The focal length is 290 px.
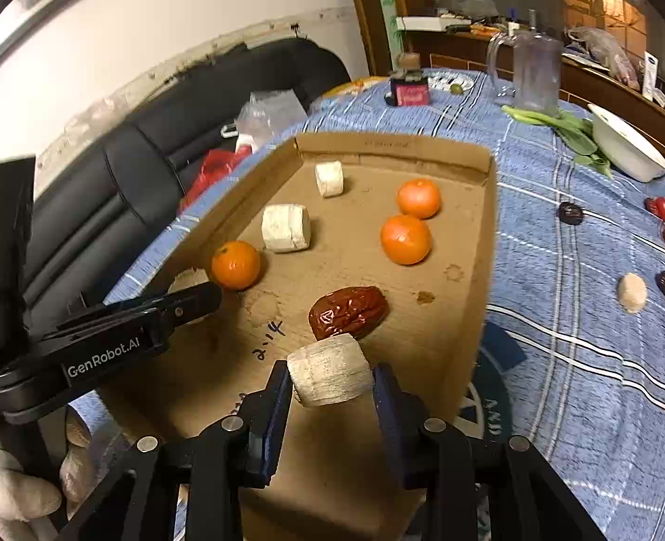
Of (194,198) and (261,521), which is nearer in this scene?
(261,521)

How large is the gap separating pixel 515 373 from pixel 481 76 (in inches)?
24.15

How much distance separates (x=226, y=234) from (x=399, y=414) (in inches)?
8.27

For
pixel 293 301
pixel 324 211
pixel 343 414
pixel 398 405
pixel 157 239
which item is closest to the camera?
pixel 398 405

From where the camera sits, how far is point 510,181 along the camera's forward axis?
230mm

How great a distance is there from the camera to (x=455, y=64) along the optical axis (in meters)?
0.815

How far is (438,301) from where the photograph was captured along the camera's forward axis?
0.167m

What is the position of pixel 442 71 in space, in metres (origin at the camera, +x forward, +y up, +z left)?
(0.495, 0.449, -0.242)

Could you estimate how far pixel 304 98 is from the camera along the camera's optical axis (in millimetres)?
1029

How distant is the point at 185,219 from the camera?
27.7 centimetres

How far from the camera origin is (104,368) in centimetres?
7.4

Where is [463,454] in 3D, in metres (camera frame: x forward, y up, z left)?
(0.057, -0.046, -0.034)

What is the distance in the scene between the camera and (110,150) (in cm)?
71.0

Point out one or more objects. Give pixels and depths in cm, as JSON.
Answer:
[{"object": "wrinkled red date", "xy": [348, 312], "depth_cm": 15.0}]

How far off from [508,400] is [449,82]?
55.2 cm

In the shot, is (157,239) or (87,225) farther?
(87,225)

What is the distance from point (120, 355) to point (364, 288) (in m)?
0.124

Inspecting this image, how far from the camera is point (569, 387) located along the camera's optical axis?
0.114 m
